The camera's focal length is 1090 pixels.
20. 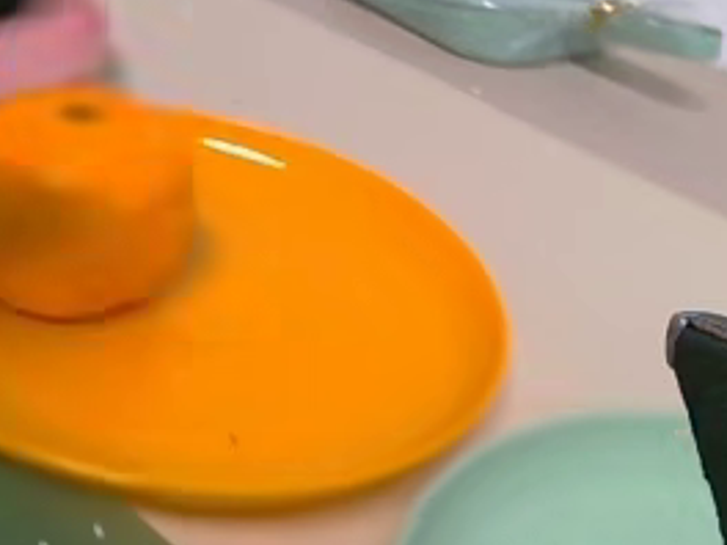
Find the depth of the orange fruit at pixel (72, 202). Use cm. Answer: Approx. 27.1 cm.
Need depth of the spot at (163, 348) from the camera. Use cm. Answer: Approx. 29.7 cm.
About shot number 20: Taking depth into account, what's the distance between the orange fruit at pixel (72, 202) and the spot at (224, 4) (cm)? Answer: Approx. 31.3 cm.
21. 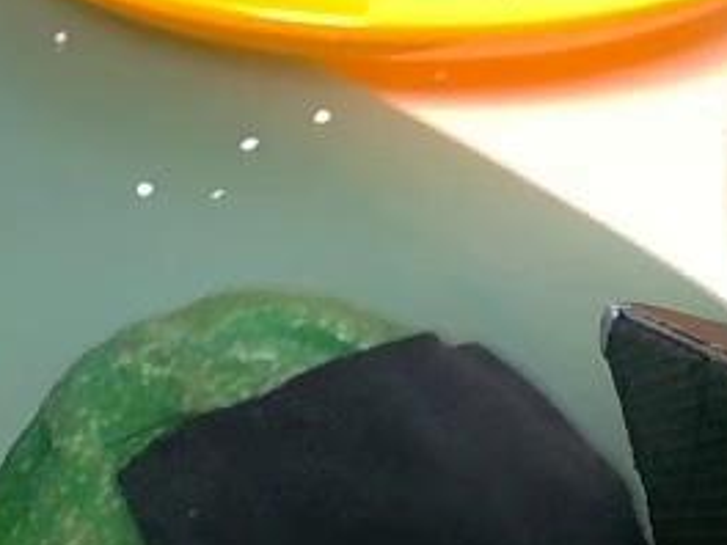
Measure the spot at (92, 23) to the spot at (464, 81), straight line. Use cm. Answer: Approx. 6.6 cm.
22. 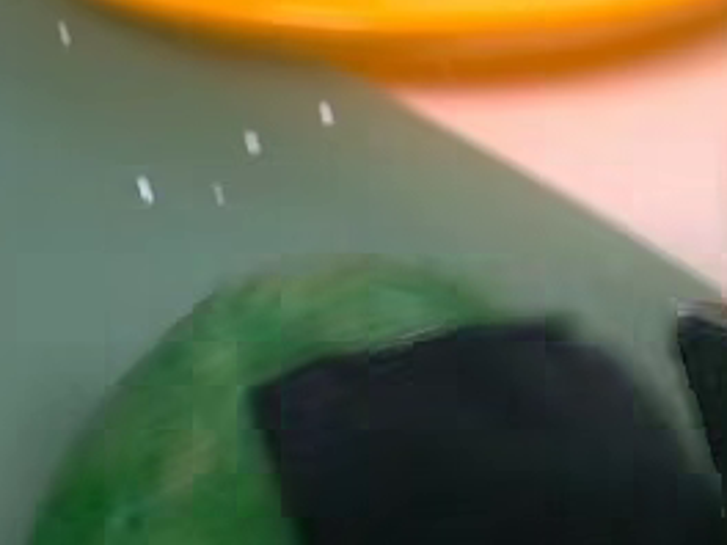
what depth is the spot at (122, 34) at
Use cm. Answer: Approx. 18.9 cm.
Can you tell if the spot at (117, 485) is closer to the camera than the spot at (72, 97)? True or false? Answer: True.
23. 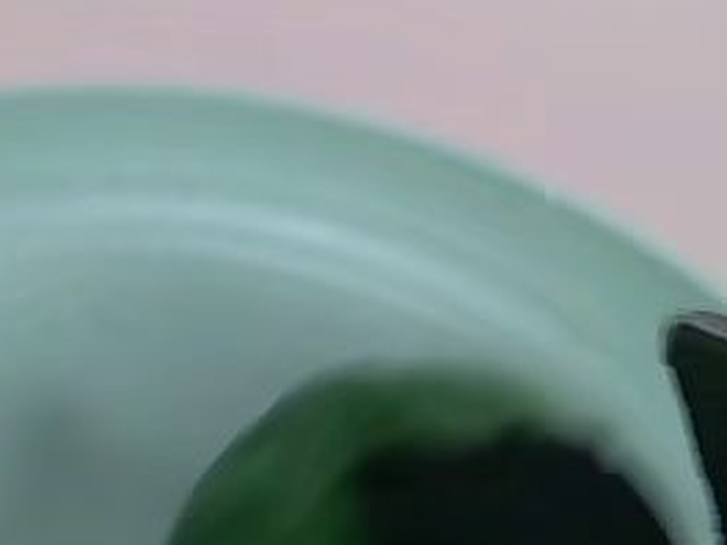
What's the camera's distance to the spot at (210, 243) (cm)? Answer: Approx. 17.0 cm.
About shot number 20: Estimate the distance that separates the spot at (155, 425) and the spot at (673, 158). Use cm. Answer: Approx. 32.4 cm.
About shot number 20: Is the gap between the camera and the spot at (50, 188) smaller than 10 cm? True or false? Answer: False.
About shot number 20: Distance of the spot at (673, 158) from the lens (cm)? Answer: Approx. 51.8 cm.
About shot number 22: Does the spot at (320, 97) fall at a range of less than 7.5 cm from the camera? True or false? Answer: False.
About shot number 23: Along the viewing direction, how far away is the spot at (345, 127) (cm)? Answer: Approx. 17.9 cm.
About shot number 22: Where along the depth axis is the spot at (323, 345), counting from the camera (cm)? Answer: Approx. 9.1 cm.
